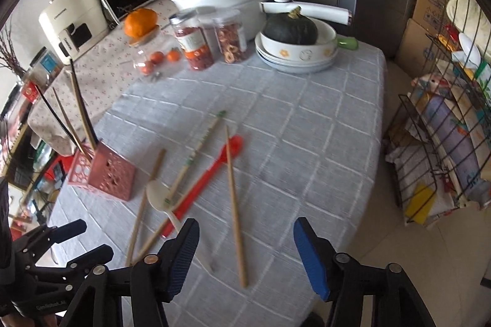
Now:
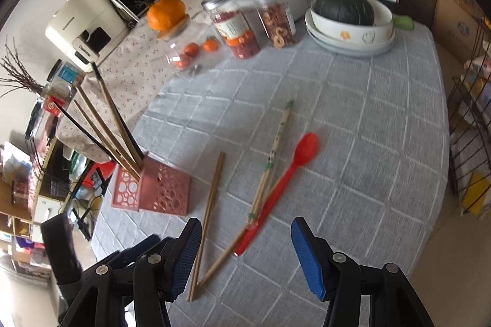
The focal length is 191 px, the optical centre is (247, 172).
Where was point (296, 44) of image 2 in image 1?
[244, 60]
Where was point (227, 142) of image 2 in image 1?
[168, 140]
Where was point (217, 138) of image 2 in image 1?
[162, 137]
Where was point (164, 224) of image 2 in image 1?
[110, 209]
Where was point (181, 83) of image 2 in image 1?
[143, 87]
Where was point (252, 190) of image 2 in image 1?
[182, 181]
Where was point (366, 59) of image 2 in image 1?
[304, 75]
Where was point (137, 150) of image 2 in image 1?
[94, 137]
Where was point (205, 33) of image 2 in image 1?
[171, 44]
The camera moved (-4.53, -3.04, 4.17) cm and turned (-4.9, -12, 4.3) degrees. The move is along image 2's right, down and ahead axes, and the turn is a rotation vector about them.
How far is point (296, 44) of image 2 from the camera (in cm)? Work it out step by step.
In image 1: (244, 60)
Lens distortion: too large to triangulate
Depth: about 30.3 cm
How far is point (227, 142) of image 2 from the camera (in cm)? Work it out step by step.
In image 1: (168, 140)
Lens distortion: too large to triangulate
Depth: about 29.5 cm
